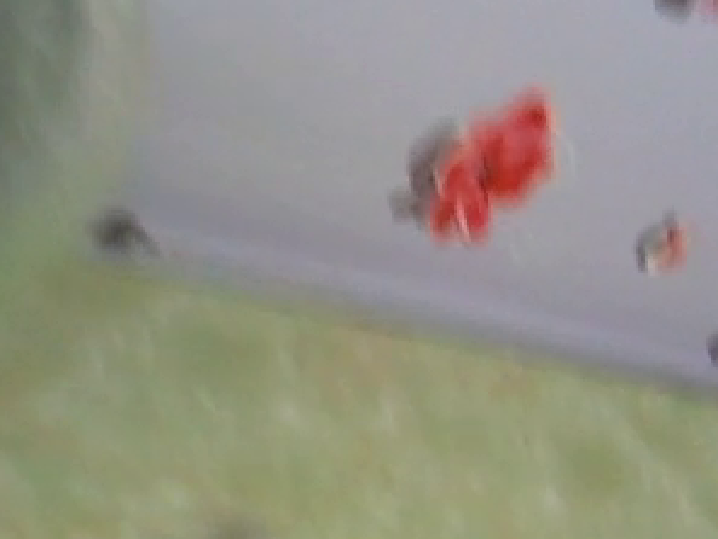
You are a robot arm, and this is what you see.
Depth-wise, of the spot at pixel (x=54, y=59) and the spot at pixel (x=484, y=6), the nearer is the spot at pixel (x=54, y=59).
